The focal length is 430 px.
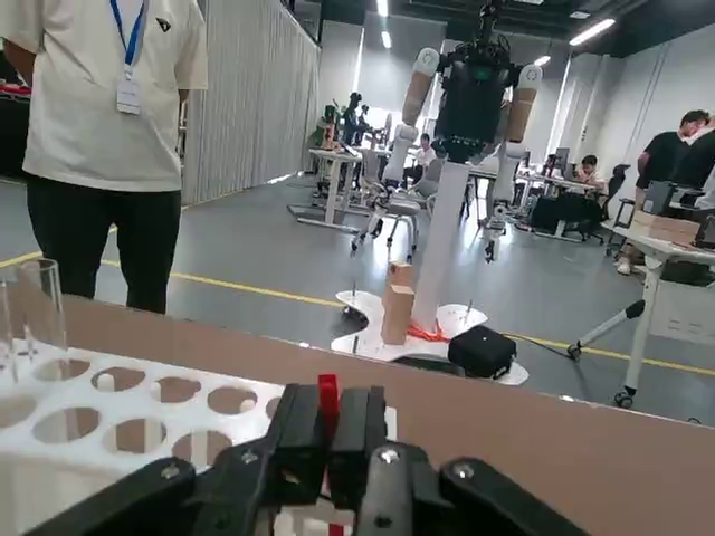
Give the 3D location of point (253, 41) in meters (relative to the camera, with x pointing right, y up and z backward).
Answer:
(-1.289, 2.759, -5.127)

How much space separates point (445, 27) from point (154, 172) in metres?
6.470

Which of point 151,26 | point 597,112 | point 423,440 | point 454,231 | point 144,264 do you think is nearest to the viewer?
point 423,440

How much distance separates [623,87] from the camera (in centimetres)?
662.7

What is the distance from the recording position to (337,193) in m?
5.666

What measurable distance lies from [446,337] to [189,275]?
1.605 meters

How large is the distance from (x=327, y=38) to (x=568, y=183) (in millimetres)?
4181

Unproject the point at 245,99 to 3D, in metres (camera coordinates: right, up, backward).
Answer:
(-1.415, 2.112, -5.261)

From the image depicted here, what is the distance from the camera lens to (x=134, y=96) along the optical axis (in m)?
1.114

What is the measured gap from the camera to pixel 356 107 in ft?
19.662

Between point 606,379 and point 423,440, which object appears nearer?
point 423,440

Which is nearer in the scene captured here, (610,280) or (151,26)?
(151,26)

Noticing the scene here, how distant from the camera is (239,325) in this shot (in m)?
2.132

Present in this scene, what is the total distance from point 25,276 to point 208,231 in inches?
144.48

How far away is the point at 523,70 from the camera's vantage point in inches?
68.26

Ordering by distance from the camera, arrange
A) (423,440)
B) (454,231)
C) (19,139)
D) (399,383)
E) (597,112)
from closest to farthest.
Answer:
(423,440) → (399,383) → (454,231) → (19,139) → (597,112)

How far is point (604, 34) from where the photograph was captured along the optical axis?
252.38 inches

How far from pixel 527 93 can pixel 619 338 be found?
71.44 inches

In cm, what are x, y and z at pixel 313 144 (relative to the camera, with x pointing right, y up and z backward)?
(-90.2, 242.7, -818.9)

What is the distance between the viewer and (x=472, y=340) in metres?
1.820

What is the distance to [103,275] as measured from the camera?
2.426 meters

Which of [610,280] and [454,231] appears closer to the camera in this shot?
[454,231]

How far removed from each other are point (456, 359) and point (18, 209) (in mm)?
3616
